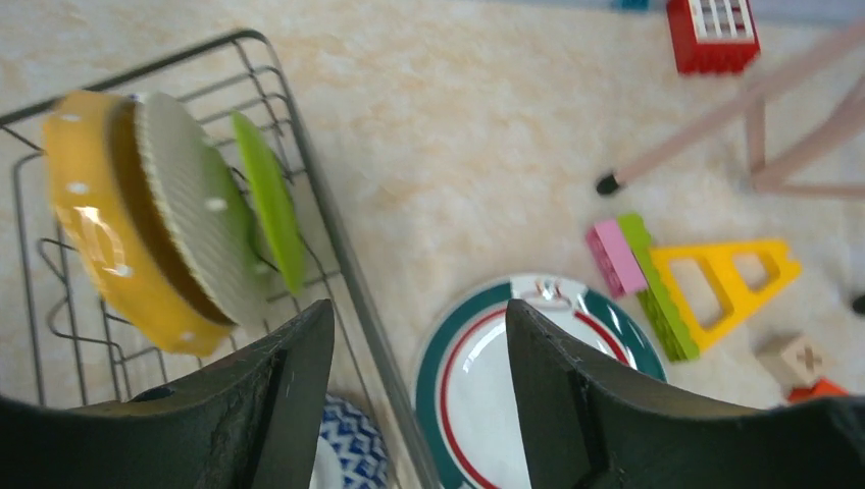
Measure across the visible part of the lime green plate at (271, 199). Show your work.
Physical size ≈ 13.0 cm
Edge pixels: (241, 114), (302, 288)
Size in pixels = √((302 - 241)² + (288 - 114)²) = 184 px
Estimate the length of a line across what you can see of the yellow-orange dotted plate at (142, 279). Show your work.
Physical size ≈ 16.2 cm
Edge pixels: (68, 95), (179, 351)
Size in pixels = √((179 - 68)² + (351 - 95)²) = 279 px
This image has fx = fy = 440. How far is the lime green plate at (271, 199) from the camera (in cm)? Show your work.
Distance from the camera = focal length · physical size / size in pixels = 440 · 13.0 / 184 = 31.1 cm
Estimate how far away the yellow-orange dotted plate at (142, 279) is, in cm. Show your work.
Distance from the camera = focal length · physical size / size in pixels = 440 · 16.2 / 279 = 25.5 cm
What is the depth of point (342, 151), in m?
0.444
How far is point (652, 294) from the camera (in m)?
0.357
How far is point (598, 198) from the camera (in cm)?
41.5
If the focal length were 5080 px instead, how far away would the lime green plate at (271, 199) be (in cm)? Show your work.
Distance from the camera = focal length · physical size / size in pixels = 5080 · 13.0 / 184 = 358.9 cm
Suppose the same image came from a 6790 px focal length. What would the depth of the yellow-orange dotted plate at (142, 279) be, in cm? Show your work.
Distance from the camera = focal length · physical size / size in pixels = 6790 · 16.2 / 279 = 394.3 cm
